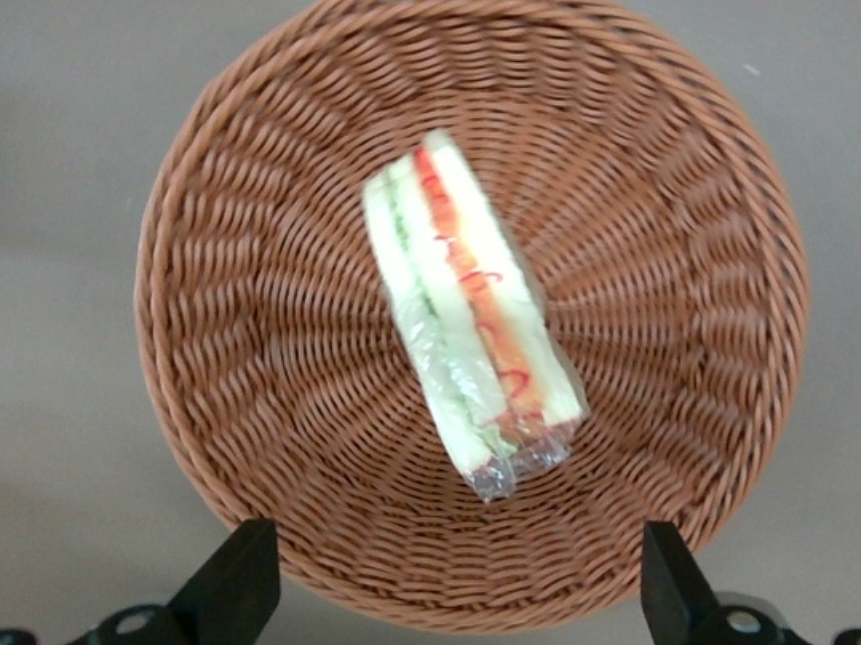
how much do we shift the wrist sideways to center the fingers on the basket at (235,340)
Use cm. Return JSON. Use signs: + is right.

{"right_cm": -12.3}

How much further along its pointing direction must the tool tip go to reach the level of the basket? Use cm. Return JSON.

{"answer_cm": 14.8}

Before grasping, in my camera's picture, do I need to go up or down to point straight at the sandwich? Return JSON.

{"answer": "up"}

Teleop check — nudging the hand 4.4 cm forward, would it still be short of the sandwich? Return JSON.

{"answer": true}

